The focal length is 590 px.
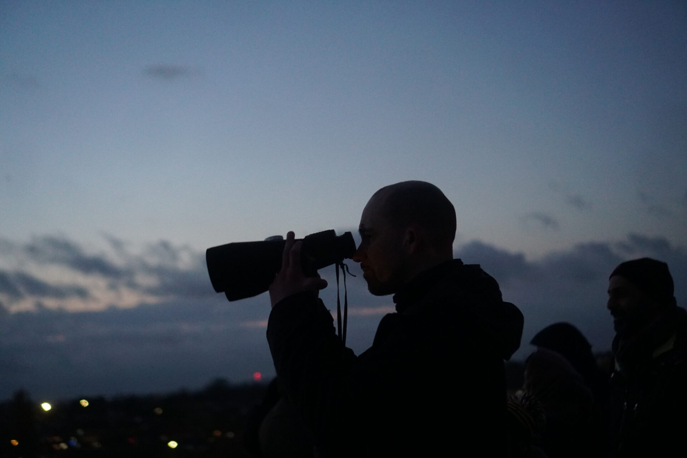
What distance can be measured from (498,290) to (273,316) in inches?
24.0

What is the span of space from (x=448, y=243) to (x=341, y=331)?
0.41 metres

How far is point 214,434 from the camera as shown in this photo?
6527mm

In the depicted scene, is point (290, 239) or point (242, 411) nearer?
point (290, 239)

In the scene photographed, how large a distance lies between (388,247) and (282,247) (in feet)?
0.98

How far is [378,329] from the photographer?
1543mm

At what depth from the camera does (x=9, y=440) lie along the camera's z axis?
6562mm

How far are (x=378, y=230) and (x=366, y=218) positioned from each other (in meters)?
0.07

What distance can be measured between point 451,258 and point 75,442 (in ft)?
21.2

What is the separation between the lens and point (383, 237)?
5.50ft

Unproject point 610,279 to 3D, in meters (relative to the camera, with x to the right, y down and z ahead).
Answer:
(1.56, 0.30, 3.47)

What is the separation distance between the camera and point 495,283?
162 cm

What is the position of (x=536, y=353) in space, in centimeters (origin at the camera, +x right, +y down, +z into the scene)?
(105, 68, 323)

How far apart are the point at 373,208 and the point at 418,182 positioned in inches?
6.0

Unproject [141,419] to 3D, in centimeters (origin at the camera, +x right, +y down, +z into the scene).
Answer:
(-257, 242, 758)

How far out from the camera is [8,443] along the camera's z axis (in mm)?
6543

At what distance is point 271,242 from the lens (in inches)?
66.0

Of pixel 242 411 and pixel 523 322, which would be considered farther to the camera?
pixel 242 411

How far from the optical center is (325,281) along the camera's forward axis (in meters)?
1.62

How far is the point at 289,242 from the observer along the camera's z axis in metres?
1.65
